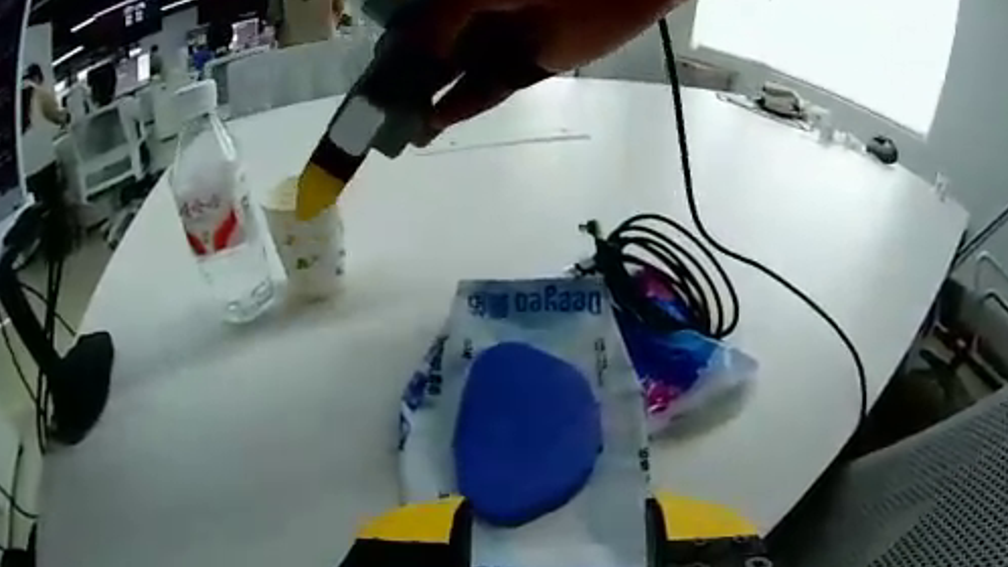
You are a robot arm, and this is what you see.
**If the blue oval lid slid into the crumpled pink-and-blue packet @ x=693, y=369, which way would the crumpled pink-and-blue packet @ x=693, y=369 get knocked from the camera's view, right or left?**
Right

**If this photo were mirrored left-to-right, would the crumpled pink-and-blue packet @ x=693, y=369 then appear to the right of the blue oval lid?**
No

